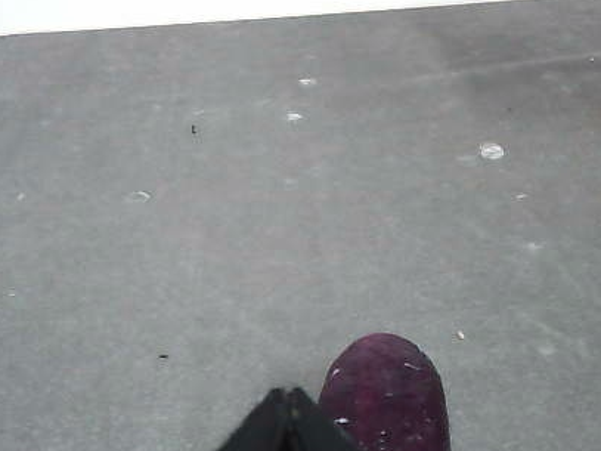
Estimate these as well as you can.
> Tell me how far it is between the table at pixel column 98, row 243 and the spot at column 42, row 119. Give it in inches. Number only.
7.7
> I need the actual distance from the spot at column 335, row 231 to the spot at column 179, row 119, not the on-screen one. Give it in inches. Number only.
7.8
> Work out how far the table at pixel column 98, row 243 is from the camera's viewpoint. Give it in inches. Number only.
14.6
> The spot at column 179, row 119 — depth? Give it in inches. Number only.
20.1
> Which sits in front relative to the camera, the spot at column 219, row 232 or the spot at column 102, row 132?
spot at column 219, row 232
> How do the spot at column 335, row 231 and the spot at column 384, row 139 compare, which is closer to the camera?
spot at column 335, row 231
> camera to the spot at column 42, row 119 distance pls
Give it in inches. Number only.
20.5
